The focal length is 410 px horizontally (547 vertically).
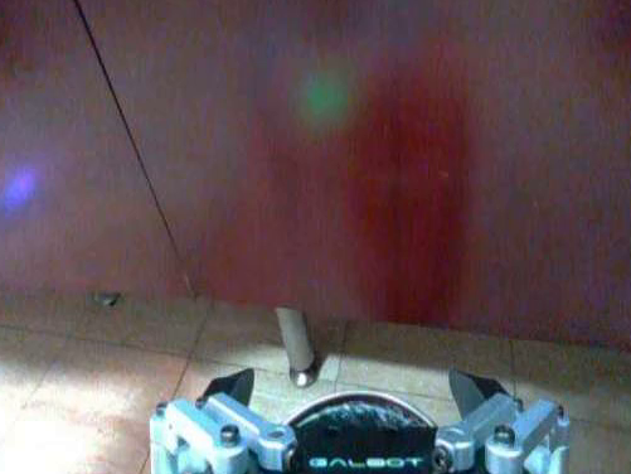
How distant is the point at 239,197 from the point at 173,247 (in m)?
0.144

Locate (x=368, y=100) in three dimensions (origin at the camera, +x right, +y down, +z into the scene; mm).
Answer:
(51, -98, 394)

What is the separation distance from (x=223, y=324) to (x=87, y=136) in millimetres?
427

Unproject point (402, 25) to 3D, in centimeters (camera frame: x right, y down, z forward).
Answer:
(7.4, -13.6, 35.2)

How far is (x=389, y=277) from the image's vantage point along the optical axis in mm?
502

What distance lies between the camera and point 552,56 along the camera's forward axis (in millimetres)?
331

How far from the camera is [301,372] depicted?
749 millimetres

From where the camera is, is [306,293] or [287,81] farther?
[306,293]

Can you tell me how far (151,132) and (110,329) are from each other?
21.78 inches

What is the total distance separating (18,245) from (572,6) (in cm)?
78.6

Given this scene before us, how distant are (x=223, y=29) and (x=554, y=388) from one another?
2.151 ft

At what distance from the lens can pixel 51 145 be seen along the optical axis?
540mm

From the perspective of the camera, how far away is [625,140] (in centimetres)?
34.8

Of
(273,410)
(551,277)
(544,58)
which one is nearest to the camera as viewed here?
(544,58)

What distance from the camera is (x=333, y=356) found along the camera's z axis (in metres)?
0.776

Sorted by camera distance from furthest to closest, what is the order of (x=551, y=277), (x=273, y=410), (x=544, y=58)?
1. (x=273, y=410)
2. (x=551, y=277)
3. (x=544, y=58)

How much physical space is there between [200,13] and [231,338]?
550 mm

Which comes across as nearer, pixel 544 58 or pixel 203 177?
pixel 544 58

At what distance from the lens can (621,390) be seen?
0.647 m

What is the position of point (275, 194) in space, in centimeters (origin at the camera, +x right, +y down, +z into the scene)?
(-4.8, -3.7, 48.6)

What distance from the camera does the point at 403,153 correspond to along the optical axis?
41.2cm

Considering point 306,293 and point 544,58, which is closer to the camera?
point 544,58

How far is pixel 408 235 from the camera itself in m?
0.462
